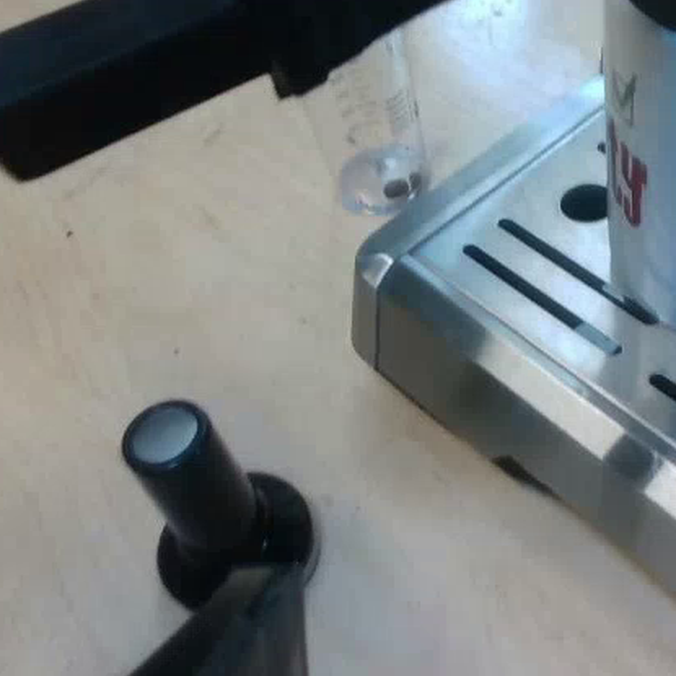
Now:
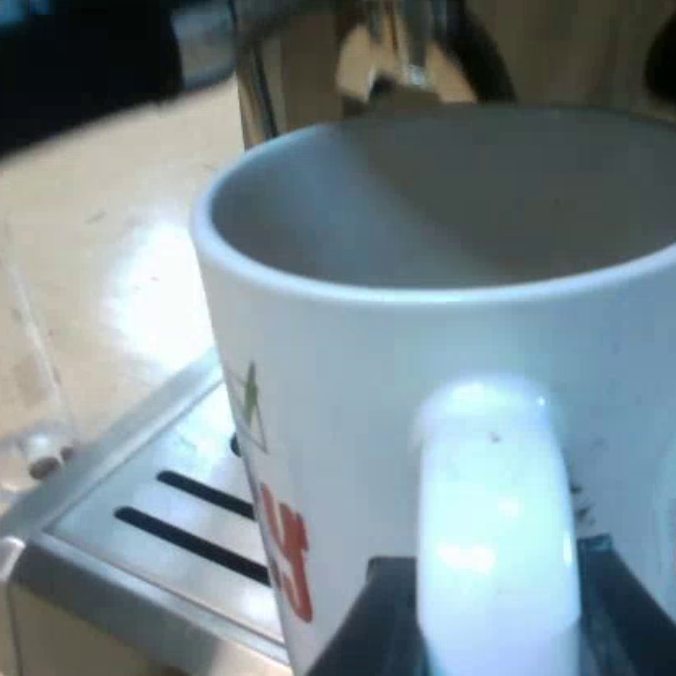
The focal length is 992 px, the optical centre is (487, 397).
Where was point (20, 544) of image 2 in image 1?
[389, 261]
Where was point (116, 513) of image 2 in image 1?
[464, 249]
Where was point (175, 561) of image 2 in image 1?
[507, 298]
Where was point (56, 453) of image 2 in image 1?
[406, 177]
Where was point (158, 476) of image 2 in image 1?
[500, 222]
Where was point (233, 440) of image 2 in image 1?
[563, 198]
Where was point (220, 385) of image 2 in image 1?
[560, 141]
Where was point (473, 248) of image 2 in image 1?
out of view
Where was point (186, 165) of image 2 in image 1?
out of view
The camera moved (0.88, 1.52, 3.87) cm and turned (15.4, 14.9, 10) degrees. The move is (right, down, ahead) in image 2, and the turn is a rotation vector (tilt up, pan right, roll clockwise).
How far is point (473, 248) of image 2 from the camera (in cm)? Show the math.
Match in image 1: out of view, so can't triangulate
Depth by eye ≈ 19.8 cm
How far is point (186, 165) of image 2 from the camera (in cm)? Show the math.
Match in image 1: out of view, so can't triangulate
Depth by eye ≈ 56.5 cm
